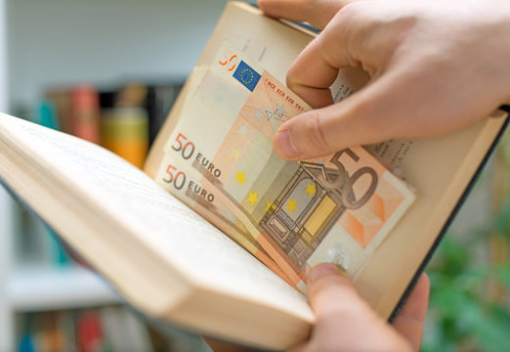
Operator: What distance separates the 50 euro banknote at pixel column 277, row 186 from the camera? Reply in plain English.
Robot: The camera sees the 50 euro banknote at pixel column 277, row 186 at a depth of 16.1 inches.
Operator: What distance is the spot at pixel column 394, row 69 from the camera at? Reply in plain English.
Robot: The estimated depth of the spot at pixel column 394, row 69 from the camera is 14.4 inches.
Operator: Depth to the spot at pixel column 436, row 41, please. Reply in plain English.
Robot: The distance from the camera to the spot at pixel column 436, row 41 comes out to 14.3 inches.
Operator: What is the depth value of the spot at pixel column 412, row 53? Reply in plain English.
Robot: In camera coordinates, the spot at pixel column 412, row 53 has a depth of 14.3 inches.
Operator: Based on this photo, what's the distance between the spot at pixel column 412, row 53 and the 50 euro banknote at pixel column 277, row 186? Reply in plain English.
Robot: The vector from the spot at pixel column 412, row 53 to the 50 euro banknote at pixel column 277, row 186 has a length of 4.2 inches.
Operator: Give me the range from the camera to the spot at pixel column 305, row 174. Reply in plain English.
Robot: The distance from the camera to the spot at pixel column 305, row 174 is 15.8 inches.
